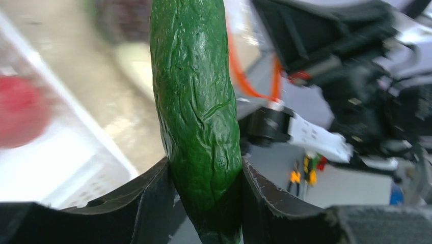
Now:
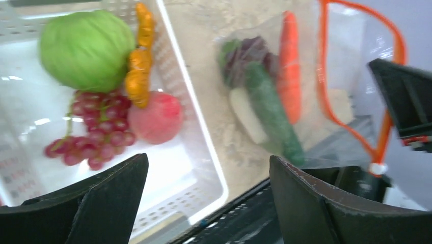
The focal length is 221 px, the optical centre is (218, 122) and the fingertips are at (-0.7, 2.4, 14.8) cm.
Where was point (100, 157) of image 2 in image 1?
out of view
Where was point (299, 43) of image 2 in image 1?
out of view
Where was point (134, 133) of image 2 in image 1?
out of view
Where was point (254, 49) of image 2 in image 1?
out of view
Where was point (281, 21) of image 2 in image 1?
out of view
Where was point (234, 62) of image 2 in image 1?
[106, 8]
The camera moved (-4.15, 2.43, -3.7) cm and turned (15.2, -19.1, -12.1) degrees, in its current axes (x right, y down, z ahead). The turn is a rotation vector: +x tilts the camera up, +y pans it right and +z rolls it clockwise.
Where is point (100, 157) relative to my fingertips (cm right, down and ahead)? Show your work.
In image 1: out of view, so can't triangulate
Depth by eye ≈ 26.9 cm
Right of the camera ≈ -14.6 cm
Down from the camera ≈ 4.2 cm
Offset = (right, down, depth) - fingertips = (-14.6, 4.2, 26.9) - (-0.7, 2.4, 14.8) = (-13.9, 1.8, 12.1) cm
Between the fingers? no
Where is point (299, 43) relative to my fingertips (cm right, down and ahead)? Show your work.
In image 1: out of view, so can't triangulate
Depth by eye ≈ 32.2 cm
Right of the camera ≈ 11.9 cm
Down from the camera ≈ -11.7 cm
Offset = (right, down, depth) - fingertips = (11.9, -11.7, 32.2) - (-0.7, 2.4, 14.8) = (12.6, -14.1, 17.4) cm
Between the fingers? no
